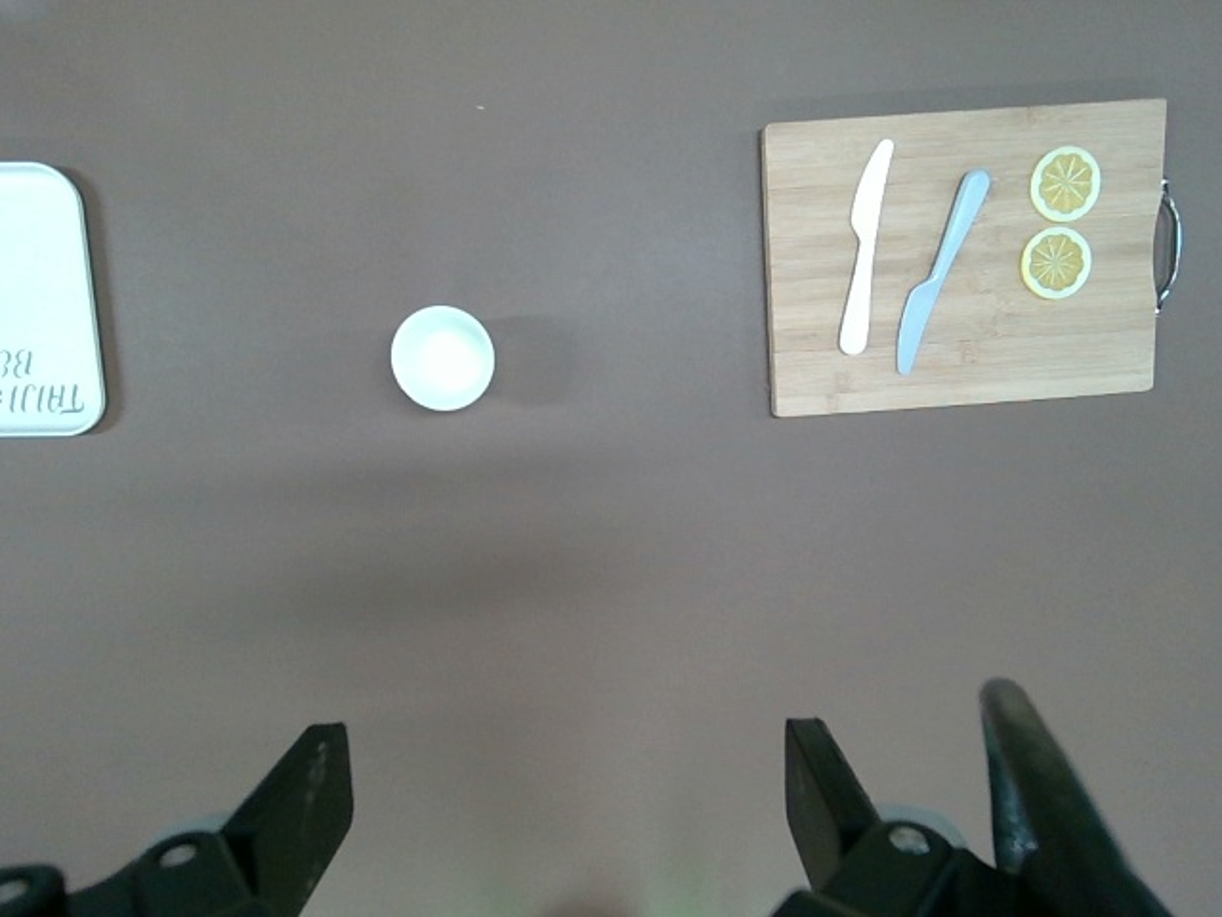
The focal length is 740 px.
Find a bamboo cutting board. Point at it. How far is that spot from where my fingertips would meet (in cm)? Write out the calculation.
Where the fingertips would meet: pixel (566, 730), depth ≈ 16.4 cm
Bamboo cutting board: pixel (999, 342), depth ≈ 62.6 cm
Ahead = object depth - fingertip depth = 62.6 - 16.4 = 46.2 cm
Right of the fingertips ≈ 33.8 cm
Down from the fingertips ≈ -16.1 cm
Straight-line distance = √(ahead² + right² + down²) = √(46.2² + 33.8² + (-16.1)²) = 59.5 cm
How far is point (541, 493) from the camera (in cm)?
64.7
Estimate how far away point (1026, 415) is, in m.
0.65
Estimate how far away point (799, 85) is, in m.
0.60
